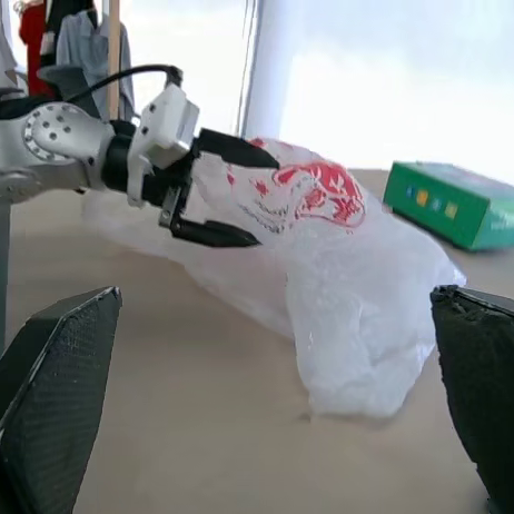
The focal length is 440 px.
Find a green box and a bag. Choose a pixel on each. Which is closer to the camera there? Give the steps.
Green box: at (482, 214), depth ≈ 56.7 cm
Bag: at (342, 275), depth ≈ 32.0 cm
Compare the depths: 32.0 < 56.7
Closer: bag
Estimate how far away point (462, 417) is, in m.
0.084
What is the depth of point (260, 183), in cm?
34.8
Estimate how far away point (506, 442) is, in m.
0.070
